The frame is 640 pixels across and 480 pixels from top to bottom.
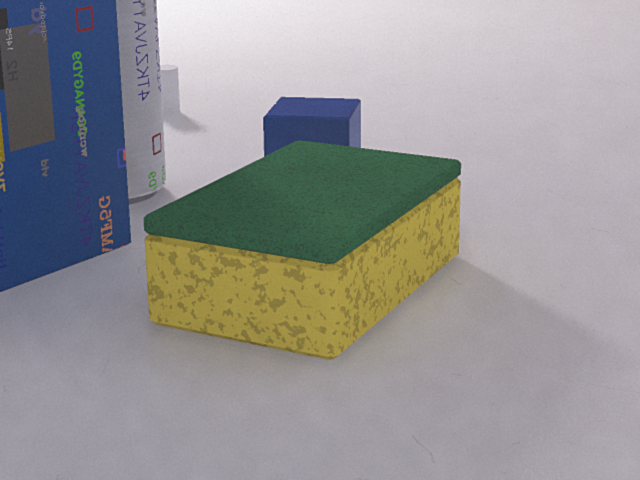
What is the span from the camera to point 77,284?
45.8 cm

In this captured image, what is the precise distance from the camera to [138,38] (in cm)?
52.7

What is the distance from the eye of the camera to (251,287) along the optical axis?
0.396 metres

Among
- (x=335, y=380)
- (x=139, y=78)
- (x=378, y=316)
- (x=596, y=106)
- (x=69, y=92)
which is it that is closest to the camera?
(x=335, y=380)

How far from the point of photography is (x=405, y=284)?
43.4 centimetres

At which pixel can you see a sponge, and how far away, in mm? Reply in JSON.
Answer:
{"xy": [302, 246], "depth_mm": 383}

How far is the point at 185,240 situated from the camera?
15.94 inches

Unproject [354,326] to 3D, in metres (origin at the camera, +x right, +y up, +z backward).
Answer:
(0.011, -0.028, -0.400)

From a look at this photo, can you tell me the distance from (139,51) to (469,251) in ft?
0.537

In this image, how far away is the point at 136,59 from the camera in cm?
52.8

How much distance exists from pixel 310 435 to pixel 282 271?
6.2 centimetres

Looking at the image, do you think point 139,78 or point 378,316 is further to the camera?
point 139,78

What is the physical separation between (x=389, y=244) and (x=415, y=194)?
2.5 cm

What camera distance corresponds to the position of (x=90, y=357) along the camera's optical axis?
0.397 meters

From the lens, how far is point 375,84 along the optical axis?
2.551ft

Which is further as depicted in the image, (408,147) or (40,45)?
(408,147)

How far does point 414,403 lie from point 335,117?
0.660 ft

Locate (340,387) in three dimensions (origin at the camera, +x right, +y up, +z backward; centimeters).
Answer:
(0.6, -4.4, -37.5)
